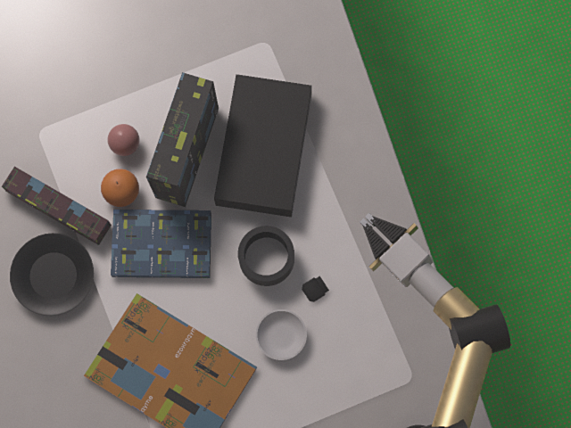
Prompt: Less than 1 m from the camera: is that where the plug located at (315, 289) is? True or false?
Response: False.

Prompt: Say the depth of the surface at (194, 118).
Response: 2.20 m.

Prompt: The surface at (276, 34) — depth?
Response: 2.39 m.

Prompt: please estimate depth for the bowl located at (281, 334)
Response: 2.26 m.

